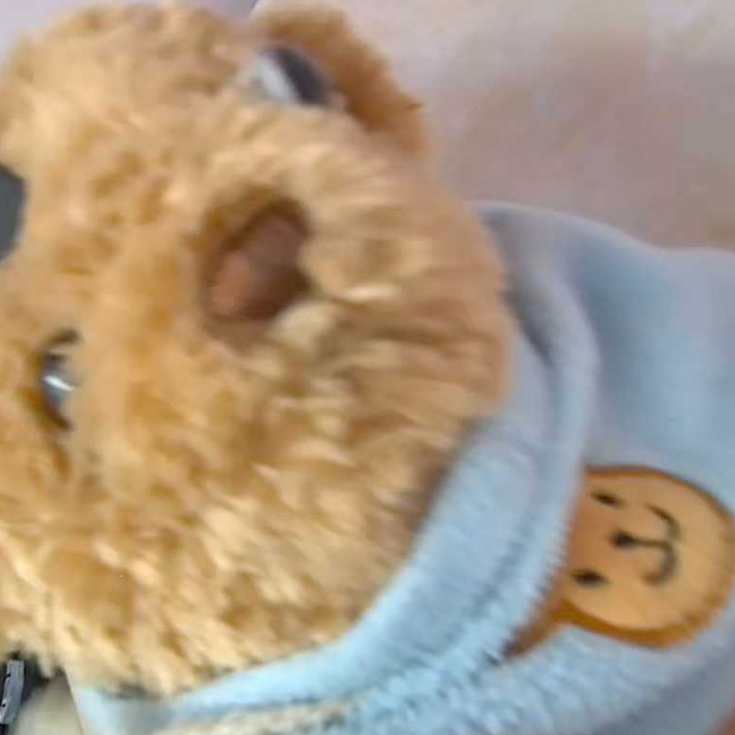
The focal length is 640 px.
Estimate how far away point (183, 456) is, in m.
0.081
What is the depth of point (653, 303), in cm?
9.2
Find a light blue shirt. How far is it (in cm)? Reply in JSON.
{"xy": [682, 357], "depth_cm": 9.0}
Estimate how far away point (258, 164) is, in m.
0.079
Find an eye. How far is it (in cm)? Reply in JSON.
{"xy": [53, 368], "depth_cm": 9.4}
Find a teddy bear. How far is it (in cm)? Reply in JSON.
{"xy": [377, 467], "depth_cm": 7.6}
